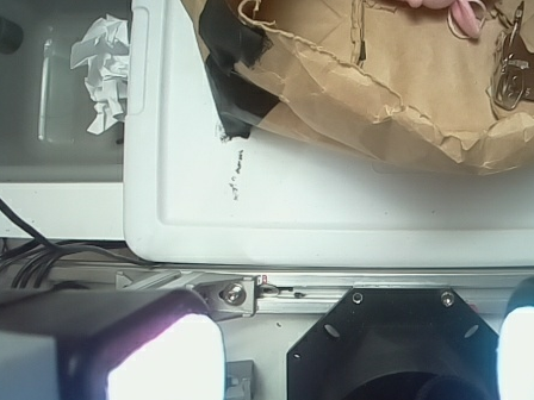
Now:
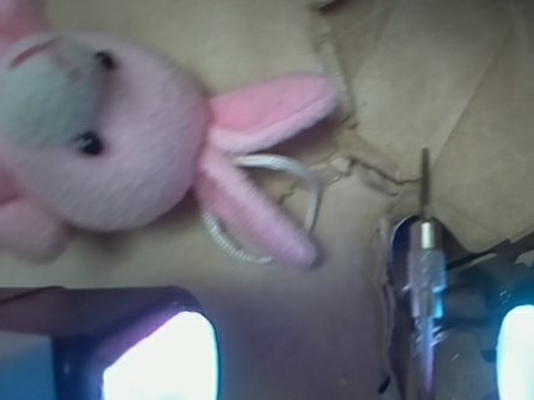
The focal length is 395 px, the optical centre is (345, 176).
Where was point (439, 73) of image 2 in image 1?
out of view
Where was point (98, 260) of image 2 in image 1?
[410, 22]
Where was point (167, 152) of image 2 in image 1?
out of view
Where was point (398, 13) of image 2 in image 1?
out of view
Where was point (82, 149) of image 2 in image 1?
out of view
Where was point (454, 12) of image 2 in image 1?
out of view
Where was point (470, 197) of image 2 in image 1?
[533, 37]
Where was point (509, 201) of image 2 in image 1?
out of view
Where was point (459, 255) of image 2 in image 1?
[525, 52]
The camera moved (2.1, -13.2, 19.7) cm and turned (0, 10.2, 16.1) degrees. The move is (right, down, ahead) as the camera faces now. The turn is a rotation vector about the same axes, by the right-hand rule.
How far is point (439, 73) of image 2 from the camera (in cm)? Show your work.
Same point in image 1: out of view, so can't triangulate
Depth ≈ 9.8 cm
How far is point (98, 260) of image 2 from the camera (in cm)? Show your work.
Same point in image 1: (410, 22)
Lens distortion: too large to triangulate
Depth ≈ 8.7 cm
